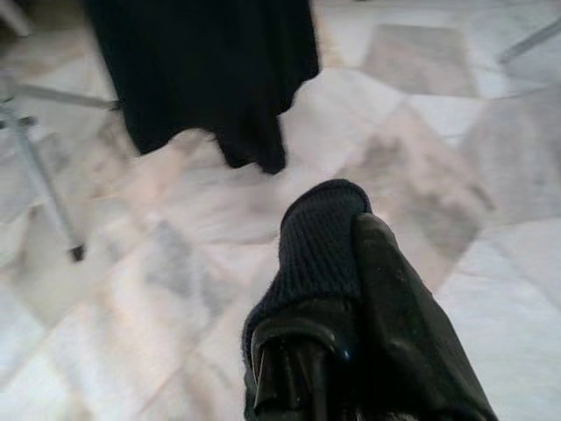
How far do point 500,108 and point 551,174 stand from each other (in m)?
0.198

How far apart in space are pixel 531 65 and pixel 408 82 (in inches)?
12.28

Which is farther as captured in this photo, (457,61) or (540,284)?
(457,61)

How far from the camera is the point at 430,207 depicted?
0.778 meters

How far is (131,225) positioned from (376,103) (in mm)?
680

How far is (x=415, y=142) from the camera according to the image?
0.848 metres

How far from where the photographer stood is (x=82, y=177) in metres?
0.933

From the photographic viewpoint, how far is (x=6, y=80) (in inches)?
26.60

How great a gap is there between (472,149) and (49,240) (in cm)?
103.8

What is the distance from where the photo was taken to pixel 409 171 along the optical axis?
818 mm

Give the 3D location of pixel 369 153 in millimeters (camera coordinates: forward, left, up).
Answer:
(849, -212, 131)

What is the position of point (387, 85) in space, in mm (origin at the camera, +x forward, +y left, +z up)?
(932, -280, 322)

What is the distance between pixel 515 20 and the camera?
982 millimetres

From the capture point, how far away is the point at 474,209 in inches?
30.23

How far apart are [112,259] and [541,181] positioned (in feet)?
3.222

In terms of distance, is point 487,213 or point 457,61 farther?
point 457,61

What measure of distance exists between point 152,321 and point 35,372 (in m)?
0.262

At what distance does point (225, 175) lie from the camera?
2.868ft

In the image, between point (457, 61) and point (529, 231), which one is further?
point (457, 61)

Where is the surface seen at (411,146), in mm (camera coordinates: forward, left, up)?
(843, -311, 145)

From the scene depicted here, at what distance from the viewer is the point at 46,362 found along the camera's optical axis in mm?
737
